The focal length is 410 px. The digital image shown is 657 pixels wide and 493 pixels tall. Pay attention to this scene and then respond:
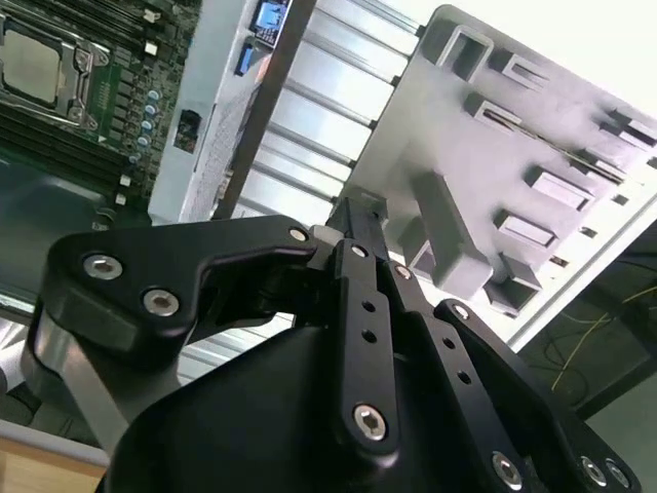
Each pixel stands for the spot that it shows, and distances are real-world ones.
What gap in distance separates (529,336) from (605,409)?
1746mm

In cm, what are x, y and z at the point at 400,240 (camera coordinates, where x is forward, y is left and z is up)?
(40.0, -7.2, 0.2)

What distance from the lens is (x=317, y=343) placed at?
8.8 centimetres

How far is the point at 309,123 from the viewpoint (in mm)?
350

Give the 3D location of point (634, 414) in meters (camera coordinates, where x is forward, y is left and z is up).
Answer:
(1.643, -1.259, -0.699)

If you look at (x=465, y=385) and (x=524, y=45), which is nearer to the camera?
(x=465, y=385)

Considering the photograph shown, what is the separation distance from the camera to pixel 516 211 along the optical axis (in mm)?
377

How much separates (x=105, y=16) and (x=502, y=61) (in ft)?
0.965

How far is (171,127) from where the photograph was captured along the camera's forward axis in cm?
18.5

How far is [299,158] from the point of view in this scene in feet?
1.207

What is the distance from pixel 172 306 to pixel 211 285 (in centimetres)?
2.1

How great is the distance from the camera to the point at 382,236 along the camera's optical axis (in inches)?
5.91

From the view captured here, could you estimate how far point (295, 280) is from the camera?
0.372 feet

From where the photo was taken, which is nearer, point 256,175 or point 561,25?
point 561,25

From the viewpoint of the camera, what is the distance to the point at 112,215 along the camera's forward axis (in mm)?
359

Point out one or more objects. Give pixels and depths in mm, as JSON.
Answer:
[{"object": "tray", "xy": [534, 154], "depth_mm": 348}]

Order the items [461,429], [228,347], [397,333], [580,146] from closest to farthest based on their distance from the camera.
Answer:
[461,429] → [397,333] → [580,146] → [228,347]

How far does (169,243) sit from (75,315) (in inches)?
0.94
